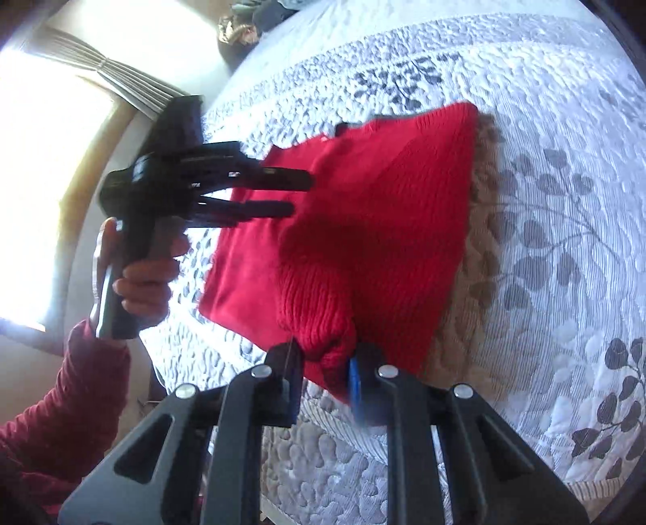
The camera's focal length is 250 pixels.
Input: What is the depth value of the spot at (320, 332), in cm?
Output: 10.7 cm
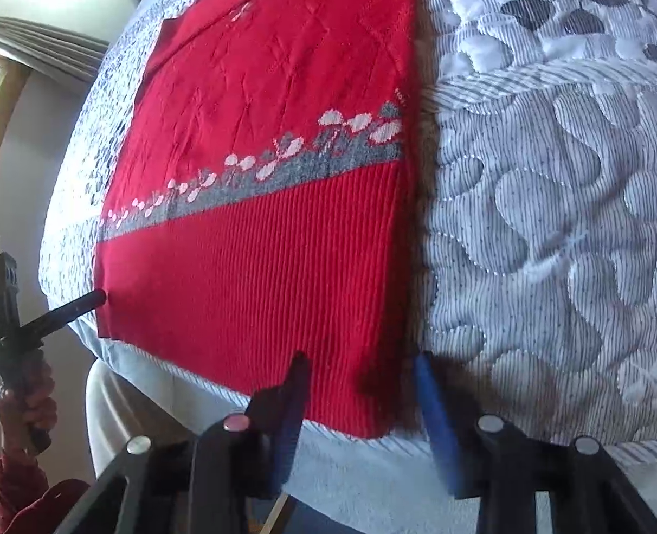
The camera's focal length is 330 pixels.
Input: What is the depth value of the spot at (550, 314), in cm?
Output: 9.4 cm
